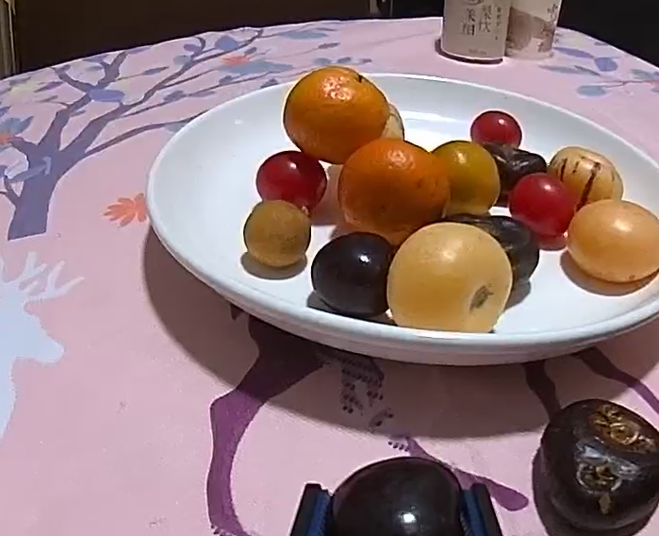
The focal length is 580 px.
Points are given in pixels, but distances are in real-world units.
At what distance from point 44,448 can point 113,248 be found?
0.12m

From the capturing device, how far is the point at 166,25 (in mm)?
1213

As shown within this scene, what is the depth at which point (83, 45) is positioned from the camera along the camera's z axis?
1176 millimetres

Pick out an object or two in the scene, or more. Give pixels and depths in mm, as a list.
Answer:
- can (475, 15): 514 mm
- dark wrinkled fruit (605, 463): 141 mm
- paper cup (535, 18): 535 mm

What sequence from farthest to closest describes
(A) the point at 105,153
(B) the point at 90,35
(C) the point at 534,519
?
1. (B) the point at 90,35
2. (A) the point at 105,153
3. (C) the point at 534,519

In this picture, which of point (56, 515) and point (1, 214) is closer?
point (56, 515)

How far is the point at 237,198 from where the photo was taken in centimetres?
28.2

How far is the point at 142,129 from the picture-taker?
387 millimetres

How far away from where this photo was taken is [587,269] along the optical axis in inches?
8.89

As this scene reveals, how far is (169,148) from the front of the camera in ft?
0.89

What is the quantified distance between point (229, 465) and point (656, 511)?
0.14 m

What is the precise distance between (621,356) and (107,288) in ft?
0.71

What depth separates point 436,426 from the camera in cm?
18.1

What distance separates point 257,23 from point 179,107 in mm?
952

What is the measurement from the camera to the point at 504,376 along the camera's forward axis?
7.78 inches

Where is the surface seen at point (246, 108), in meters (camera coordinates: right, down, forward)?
(-0.049, -0.092, 0.325)

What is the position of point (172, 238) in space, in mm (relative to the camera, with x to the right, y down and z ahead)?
(-56, -12, 205)

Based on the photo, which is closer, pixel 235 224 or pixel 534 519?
pixel 534 519
